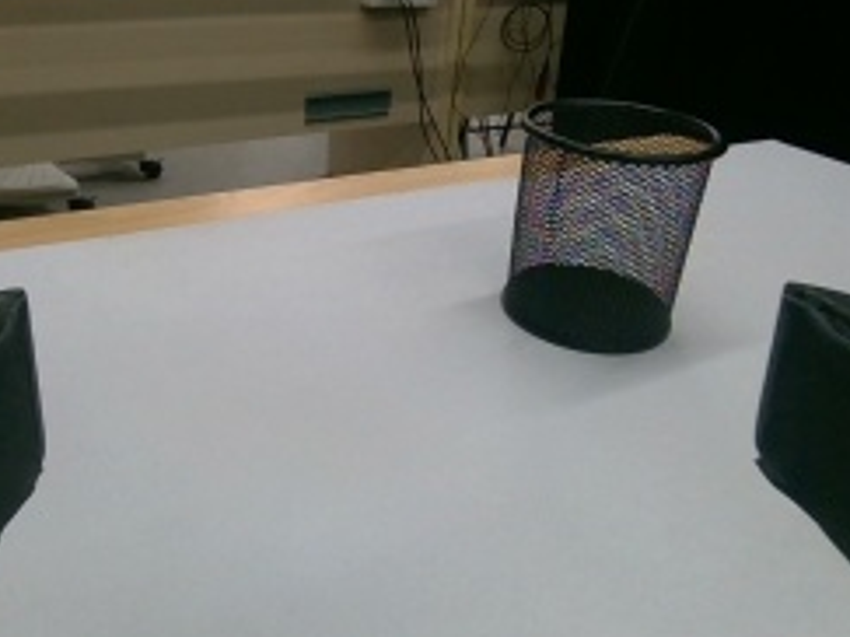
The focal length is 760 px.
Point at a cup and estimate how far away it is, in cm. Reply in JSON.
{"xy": [620, 155], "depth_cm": 31.1}
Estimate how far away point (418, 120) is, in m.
1.746
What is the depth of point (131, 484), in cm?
26.5
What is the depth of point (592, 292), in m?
0.344
